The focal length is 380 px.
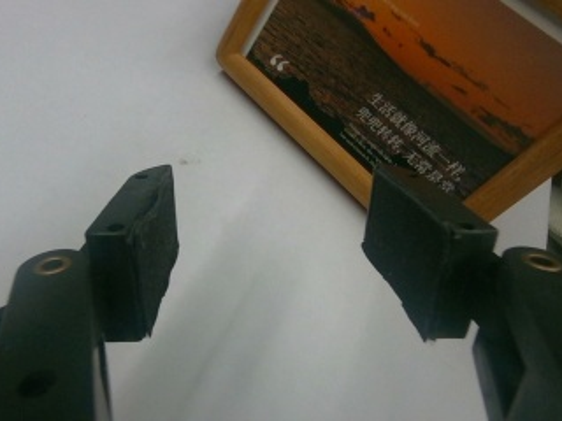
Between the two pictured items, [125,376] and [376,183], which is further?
[125,376]

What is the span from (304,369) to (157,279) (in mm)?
101

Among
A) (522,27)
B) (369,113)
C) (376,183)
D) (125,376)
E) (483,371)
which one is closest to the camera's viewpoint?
(483,371)

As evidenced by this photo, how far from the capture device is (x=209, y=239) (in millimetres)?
177

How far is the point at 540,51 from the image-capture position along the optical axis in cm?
16.0

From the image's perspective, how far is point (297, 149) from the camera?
22.5 cm

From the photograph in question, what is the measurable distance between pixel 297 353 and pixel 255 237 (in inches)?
2.21

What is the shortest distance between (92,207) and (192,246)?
49mm

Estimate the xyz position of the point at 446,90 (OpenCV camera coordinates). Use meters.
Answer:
(0.075, -0.055, 0.180)

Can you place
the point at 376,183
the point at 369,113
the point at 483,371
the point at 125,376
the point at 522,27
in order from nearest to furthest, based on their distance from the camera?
the point at 483,371, the point at 376,183, the point at 125,376, the point at 522,27, the point at 369,113

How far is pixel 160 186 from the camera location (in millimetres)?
91

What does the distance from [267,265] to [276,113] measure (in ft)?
0.293

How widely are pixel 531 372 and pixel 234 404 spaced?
0.113m

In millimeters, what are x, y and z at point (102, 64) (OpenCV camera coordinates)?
(-104, -86, 212)

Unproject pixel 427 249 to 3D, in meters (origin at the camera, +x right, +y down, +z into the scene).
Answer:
(0.031, 0.008, 0.085)

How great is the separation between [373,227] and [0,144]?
0.558ft

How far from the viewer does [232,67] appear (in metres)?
0.221

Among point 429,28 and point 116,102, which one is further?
point 116,102

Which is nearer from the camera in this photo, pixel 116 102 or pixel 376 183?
pixel 376 183

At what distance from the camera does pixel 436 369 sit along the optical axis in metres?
0.183

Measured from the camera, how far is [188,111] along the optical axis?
0.701 feet

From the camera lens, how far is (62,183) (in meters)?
0.166

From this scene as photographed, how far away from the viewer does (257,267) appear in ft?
0.583
